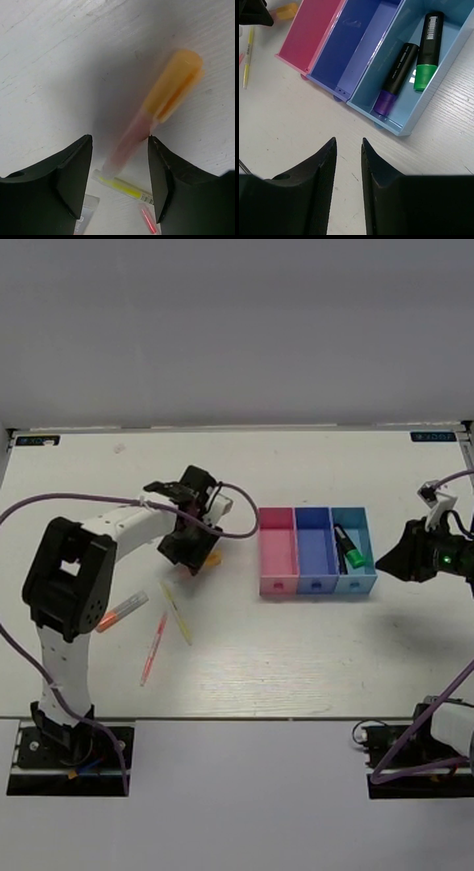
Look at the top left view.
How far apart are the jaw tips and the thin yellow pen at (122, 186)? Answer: That's about 68 mm.
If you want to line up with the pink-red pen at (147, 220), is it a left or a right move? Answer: My answer: right.
